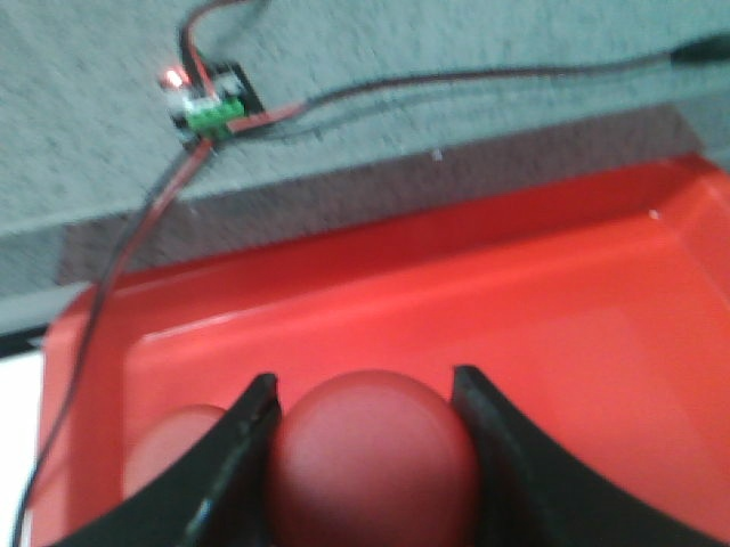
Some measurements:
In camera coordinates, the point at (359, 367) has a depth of 0.265m.
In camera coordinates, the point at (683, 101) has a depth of 0.228m.
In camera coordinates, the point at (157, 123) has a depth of 0.235m.
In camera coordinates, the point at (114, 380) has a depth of 0.260m.
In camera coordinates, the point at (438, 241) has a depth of 0.282m.
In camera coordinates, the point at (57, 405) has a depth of 0.233m.
